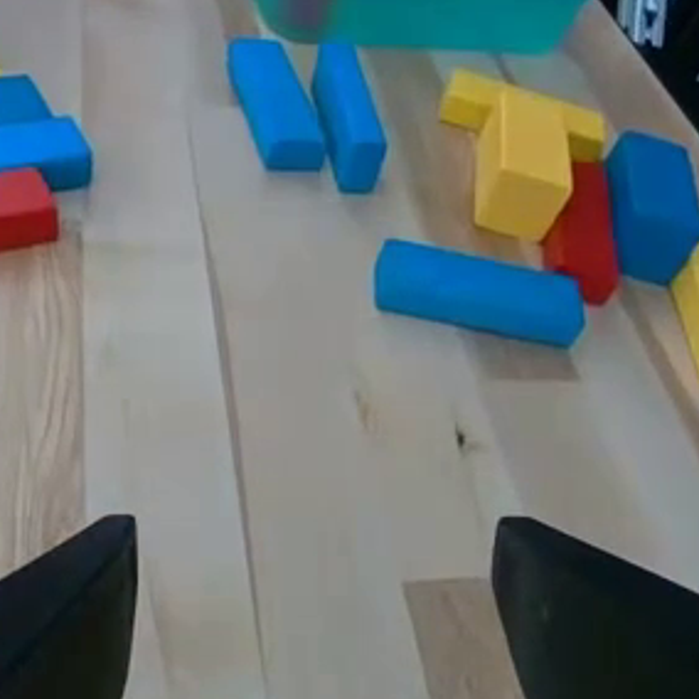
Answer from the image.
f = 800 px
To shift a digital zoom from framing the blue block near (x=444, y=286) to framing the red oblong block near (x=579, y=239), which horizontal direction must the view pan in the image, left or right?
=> Right
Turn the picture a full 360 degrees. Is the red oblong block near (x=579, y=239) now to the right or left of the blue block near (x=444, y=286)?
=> Right
